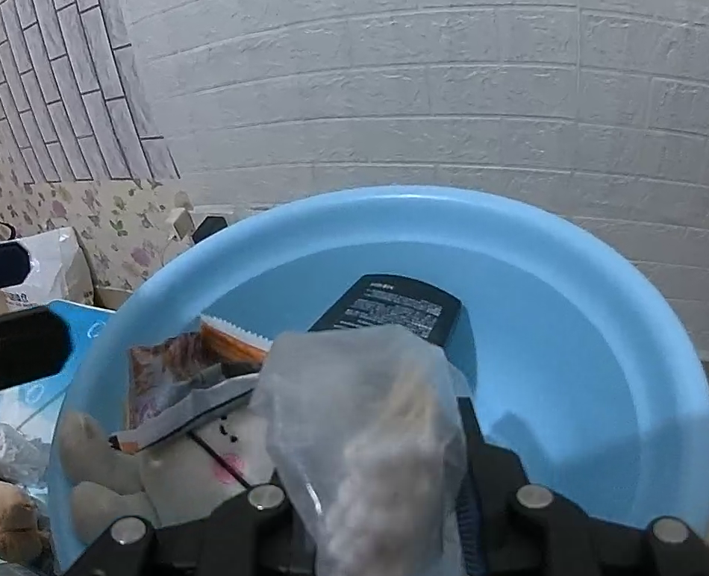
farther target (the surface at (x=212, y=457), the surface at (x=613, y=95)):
the surface at (x=613, y=95)
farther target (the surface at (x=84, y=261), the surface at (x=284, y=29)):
the surface at (x=84, y=261)
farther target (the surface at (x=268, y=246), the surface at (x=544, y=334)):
the surface at (x=268, y=246)
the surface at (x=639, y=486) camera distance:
0.123 meters
